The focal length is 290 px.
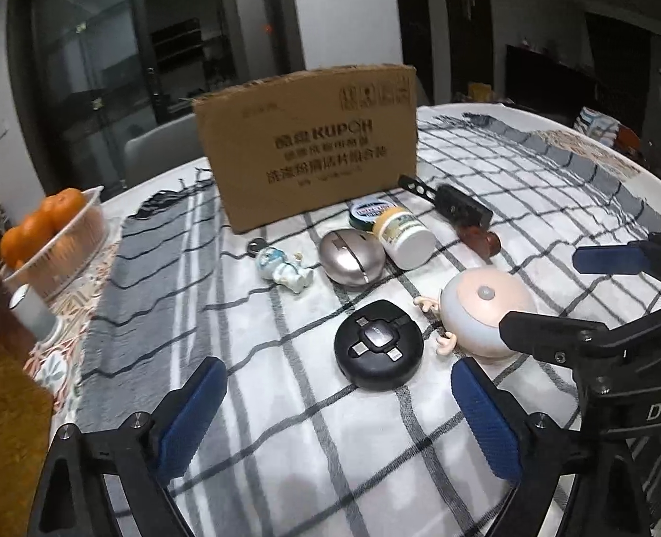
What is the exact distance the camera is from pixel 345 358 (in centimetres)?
15.8

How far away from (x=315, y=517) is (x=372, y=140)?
1.053 ft

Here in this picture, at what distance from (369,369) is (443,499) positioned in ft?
0.276

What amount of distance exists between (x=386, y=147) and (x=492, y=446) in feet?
0.977

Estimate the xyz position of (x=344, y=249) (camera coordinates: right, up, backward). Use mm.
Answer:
(10, 14, -221)

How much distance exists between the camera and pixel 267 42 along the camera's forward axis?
1256mm

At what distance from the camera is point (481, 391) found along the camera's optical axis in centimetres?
8.2

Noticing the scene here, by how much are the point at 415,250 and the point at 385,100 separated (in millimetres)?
163

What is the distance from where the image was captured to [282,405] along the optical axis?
0.161 m

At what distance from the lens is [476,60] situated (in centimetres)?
216.7

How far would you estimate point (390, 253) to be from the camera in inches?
8.84

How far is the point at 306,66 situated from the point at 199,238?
1351mm

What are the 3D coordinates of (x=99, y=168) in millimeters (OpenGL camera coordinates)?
(-1305, 578, -1198)

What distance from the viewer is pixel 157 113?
1.142 m

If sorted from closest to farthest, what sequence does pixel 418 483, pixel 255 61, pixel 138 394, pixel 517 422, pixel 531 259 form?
pixel 517 422, pixel 418 483, pixel 138 394, pixel 531 259, pixel 255 61

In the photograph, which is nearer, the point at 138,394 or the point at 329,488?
the point at 329,488

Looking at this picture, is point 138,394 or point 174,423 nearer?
point 174,423

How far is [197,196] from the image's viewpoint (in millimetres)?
423

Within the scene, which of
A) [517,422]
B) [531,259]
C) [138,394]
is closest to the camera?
[517,422]

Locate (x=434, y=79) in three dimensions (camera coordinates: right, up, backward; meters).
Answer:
(1.079, 2.011, -2.490)

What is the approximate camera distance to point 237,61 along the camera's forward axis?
1.274 m

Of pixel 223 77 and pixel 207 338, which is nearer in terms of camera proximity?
pixel 207 338

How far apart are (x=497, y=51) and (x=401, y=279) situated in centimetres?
349.9
